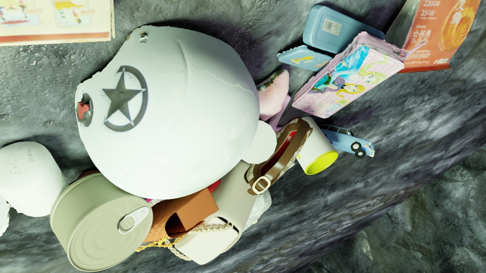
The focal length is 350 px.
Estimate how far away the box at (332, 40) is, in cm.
59.5
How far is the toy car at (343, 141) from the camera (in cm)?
82.4
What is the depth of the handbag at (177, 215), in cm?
61.8
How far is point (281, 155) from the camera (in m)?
0.604
